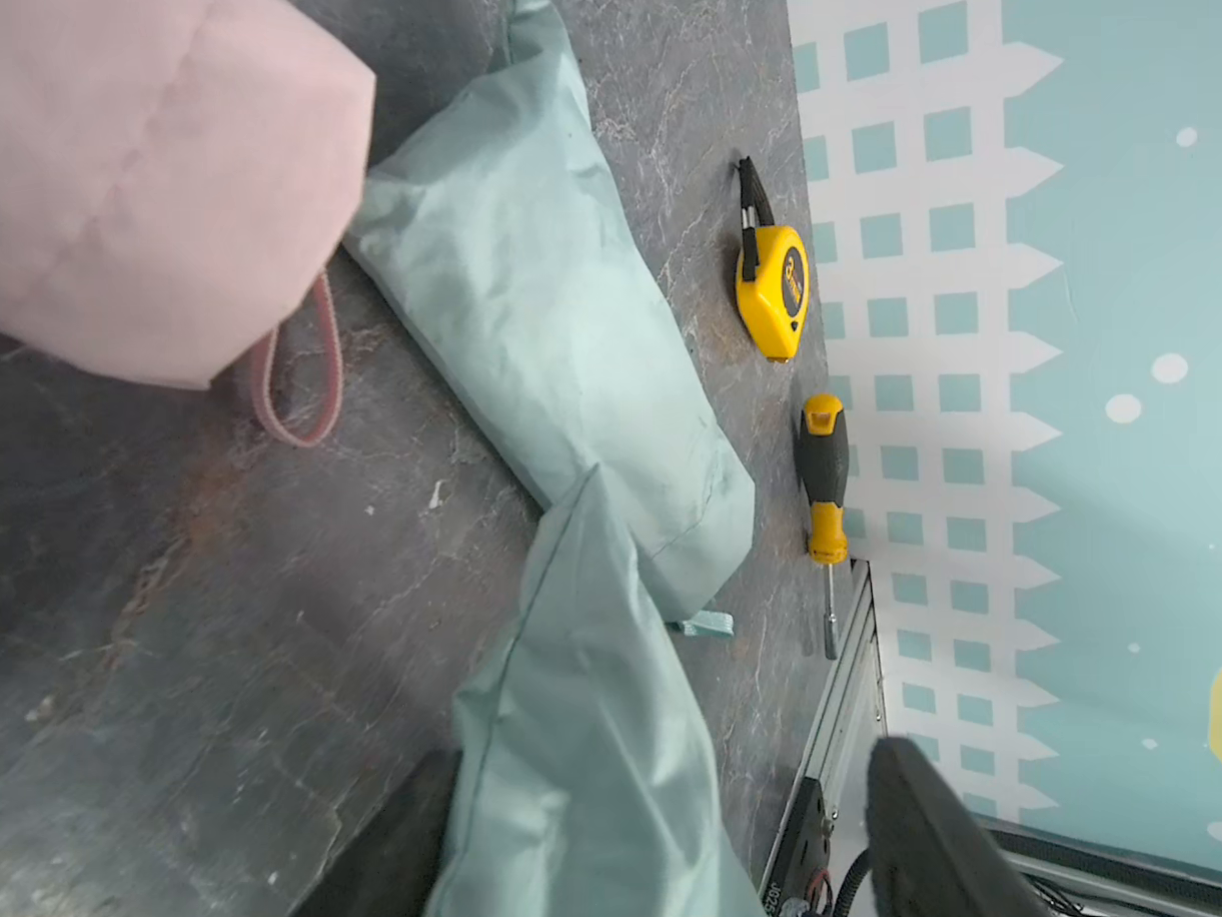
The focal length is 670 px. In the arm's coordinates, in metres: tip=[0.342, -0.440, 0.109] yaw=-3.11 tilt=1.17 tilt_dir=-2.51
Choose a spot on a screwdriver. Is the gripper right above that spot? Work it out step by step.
Screwdriver: pixel (823, 423)
Where the gripper would land: (268, 691)
Gap right in the picture ≈ 0.340 m
Gap up in the picture ≈ 0.068 m
Picture right, in the arm's axes = (cos(yaw), sin(yaw)) = (cos(-3.11), sin(-3.11)) = (-1.000, -0.032)
Picture up, in the arm's axes = (-sin(yaw), cos(yaw)) = (0.032, -1.000)
Move = gap right · picture right + gap up · picture up = 0.340 · (-1.000, -0.032) + 0.068 · (0.032, -1.000) = (-0.338, -0.079) m
Target = tip + move = (0.342, -0.440) + (-0.338, -0.079) = (0.004, -0.519) m
Distance to move = √((-0.338)² + (-0.079)²) = 0.347 m
Lined up (within 0.02 m)? 0.347 ≥ 0.02, so no
